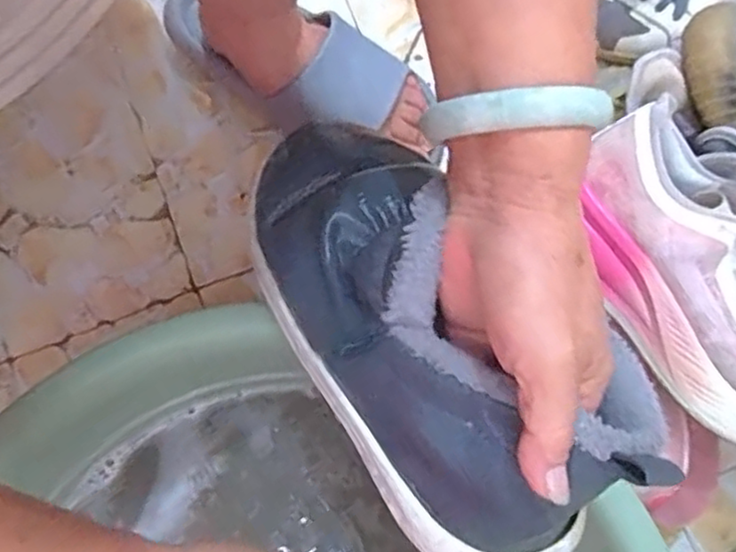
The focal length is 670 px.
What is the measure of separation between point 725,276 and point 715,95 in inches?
5.75

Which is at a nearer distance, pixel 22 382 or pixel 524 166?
pixel 524 166

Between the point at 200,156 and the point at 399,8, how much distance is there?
0.759 feet

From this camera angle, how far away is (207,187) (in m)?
0.590

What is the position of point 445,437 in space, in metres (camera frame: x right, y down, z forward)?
(0.034, 0.071, 0.291)

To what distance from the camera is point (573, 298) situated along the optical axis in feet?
0.825

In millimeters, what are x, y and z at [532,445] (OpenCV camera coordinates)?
(63, 65, 254)

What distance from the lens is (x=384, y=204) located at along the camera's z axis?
34.8 centimetres

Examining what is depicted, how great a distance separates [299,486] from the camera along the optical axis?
0.444 meters

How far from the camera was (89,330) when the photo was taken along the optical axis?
57.3 cm

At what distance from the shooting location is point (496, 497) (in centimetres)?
28.5

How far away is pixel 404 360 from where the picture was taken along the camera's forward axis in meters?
0.298

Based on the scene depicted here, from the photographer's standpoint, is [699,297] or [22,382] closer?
[699,297]

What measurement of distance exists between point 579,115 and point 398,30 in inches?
16.23

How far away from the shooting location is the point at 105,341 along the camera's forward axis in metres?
0.570

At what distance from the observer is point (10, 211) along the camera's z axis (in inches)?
23.32

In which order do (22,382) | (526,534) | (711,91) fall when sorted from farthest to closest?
(22,382)
(711,91)
(526,534)

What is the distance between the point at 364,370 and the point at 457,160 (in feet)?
0.346

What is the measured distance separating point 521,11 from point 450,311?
0.128 metres

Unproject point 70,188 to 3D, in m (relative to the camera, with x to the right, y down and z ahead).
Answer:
(-0.261, -0.076, 0.597)

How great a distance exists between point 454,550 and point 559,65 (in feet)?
0.689

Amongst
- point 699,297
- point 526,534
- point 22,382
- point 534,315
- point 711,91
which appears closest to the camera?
point 534,315
